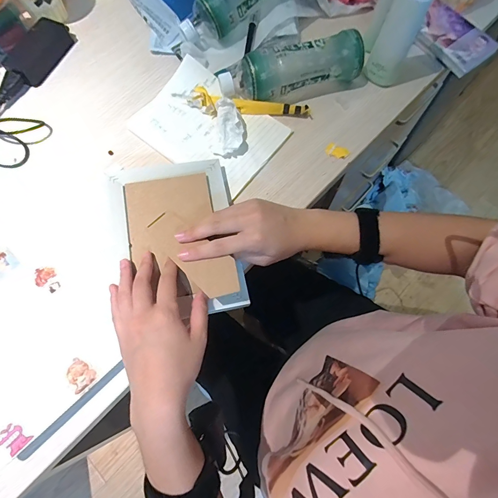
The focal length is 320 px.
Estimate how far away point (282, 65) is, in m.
0.427
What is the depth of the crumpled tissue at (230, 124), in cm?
43.7
